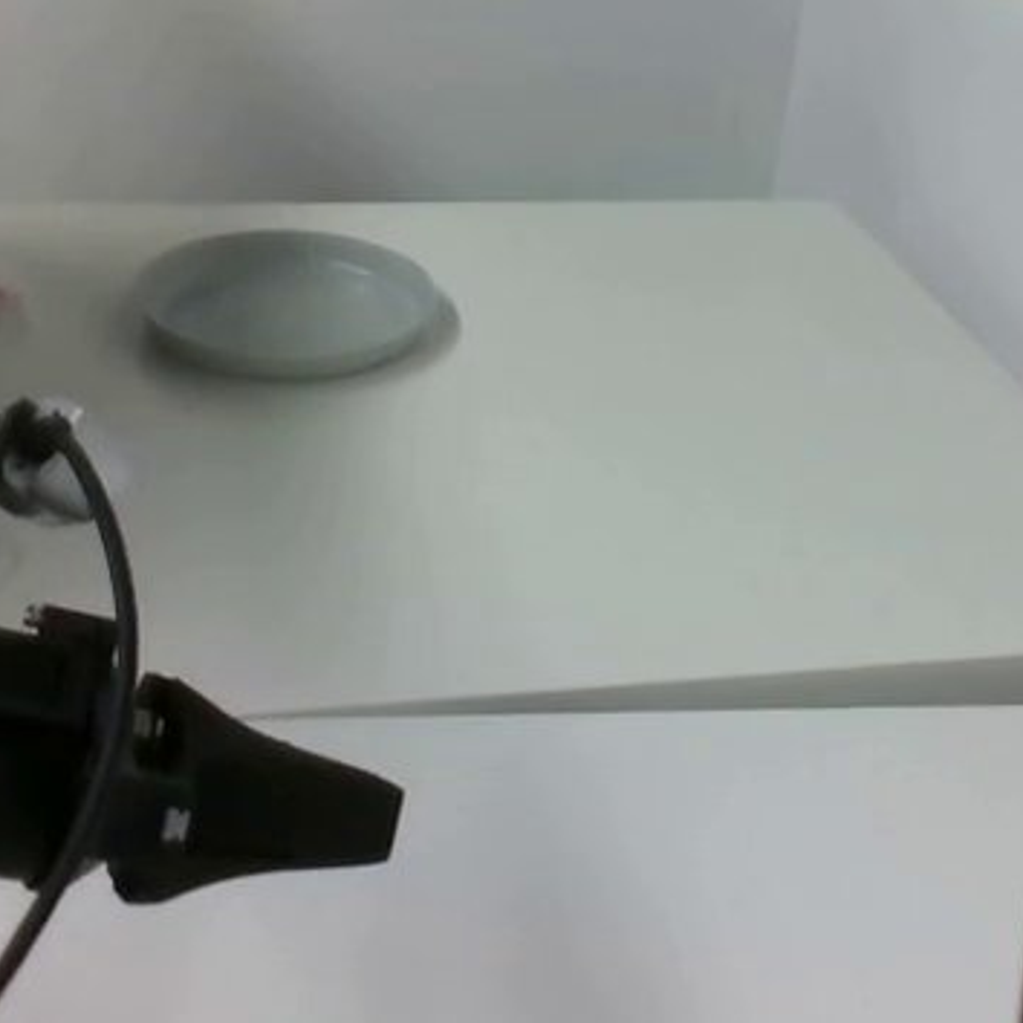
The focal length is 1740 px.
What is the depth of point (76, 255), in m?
1.287
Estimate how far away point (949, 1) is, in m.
1.314
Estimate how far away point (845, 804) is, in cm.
78.3
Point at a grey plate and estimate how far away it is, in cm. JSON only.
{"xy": [278, 304], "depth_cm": 124.7}
